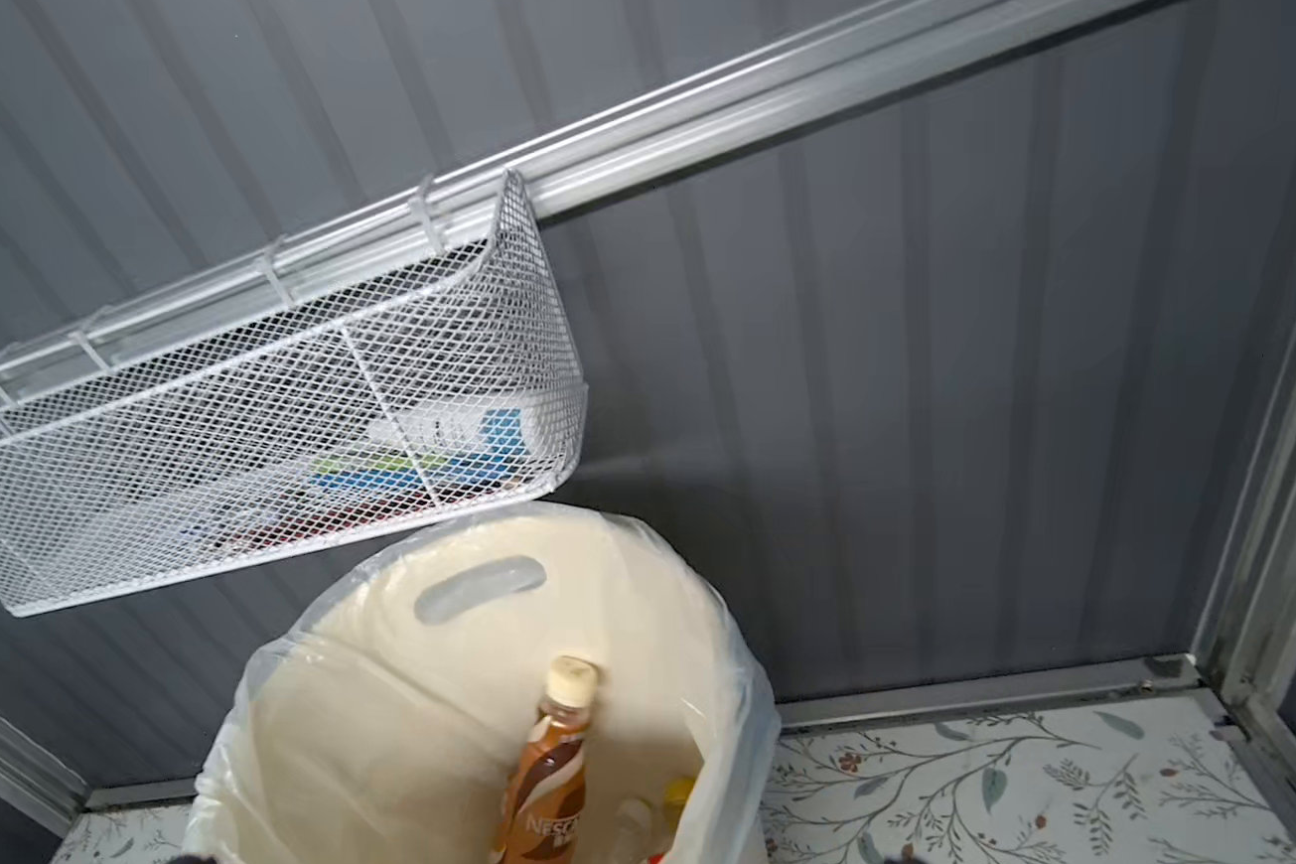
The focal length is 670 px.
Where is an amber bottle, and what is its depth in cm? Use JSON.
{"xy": [543, 807], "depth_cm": 44.8}
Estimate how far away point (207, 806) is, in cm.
31.4
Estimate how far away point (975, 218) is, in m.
0.345
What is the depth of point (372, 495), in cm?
35.9
